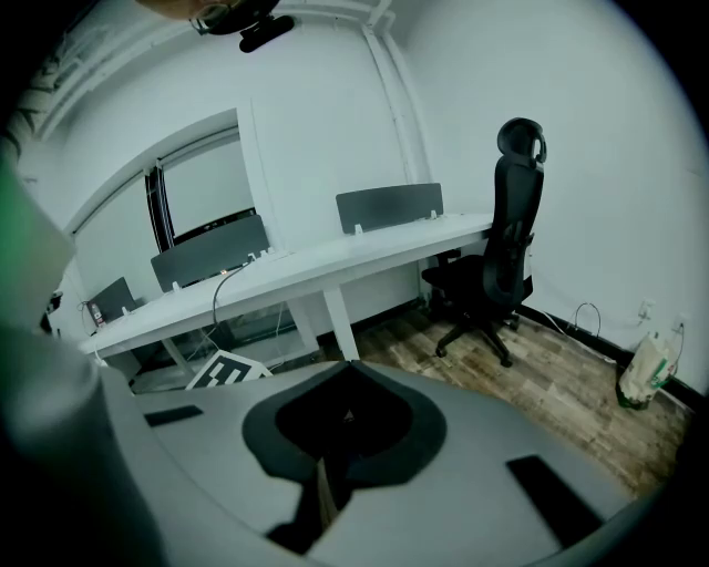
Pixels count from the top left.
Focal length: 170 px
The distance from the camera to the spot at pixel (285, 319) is 56.5 inches.
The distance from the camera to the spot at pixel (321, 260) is 18.4 inches.
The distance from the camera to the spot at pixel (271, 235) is 36.8 inches.
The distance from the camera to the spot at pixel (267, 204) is 34.8 inches.
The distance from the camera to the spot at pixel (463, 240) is 22.0 inches.
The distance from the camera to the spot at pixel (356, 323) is 51.6 inches.
